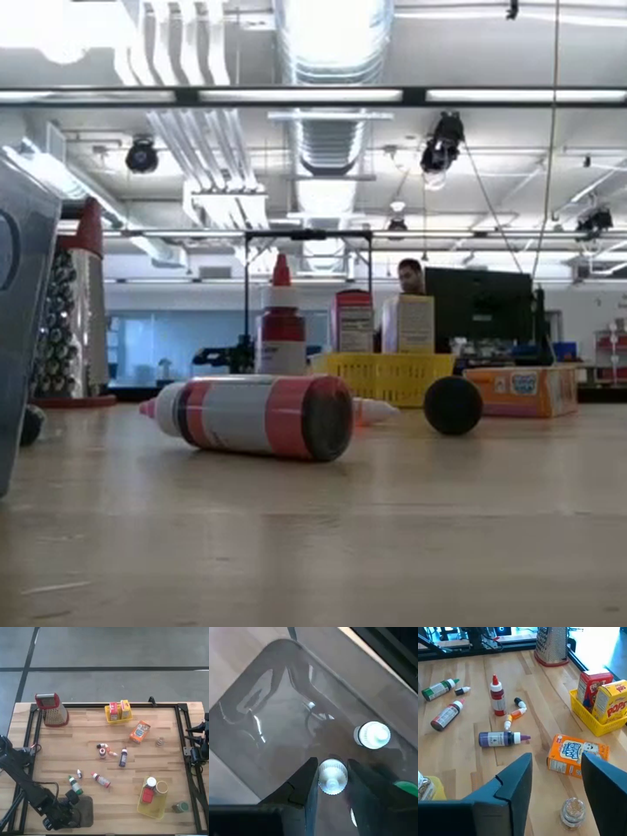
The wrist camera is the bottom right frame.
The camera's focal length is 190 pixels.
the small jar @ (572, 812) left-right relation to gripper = right
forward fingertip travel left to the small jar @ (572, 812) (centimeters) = 14.0
